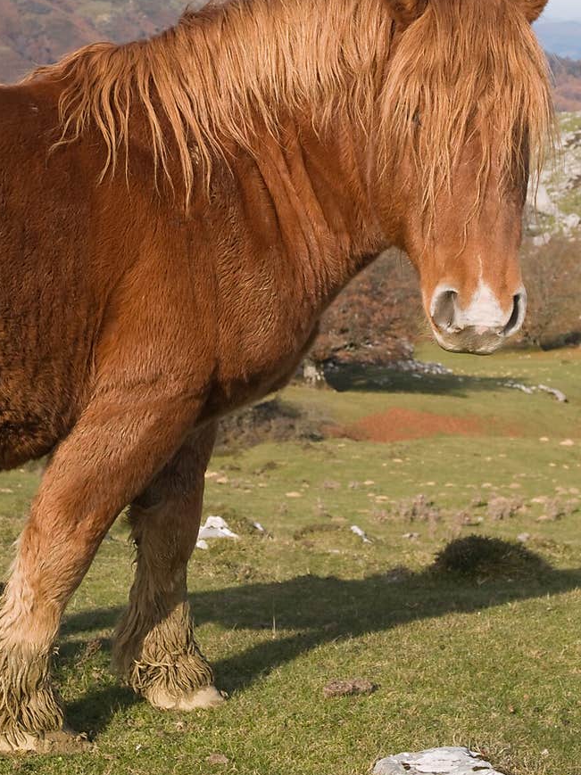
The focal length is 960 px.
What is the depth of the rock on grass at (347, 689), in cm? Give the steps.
Edges: (323, 689), (377, 686)
Physical size ≈ 29.7 cm
Apparent size = √((377 − 323)² + (689 − 686)²) = 54 px
Distance = focal length × physical size ÷ apparent size = 960 × 29.7 ÷ 54 = 528.0 cm
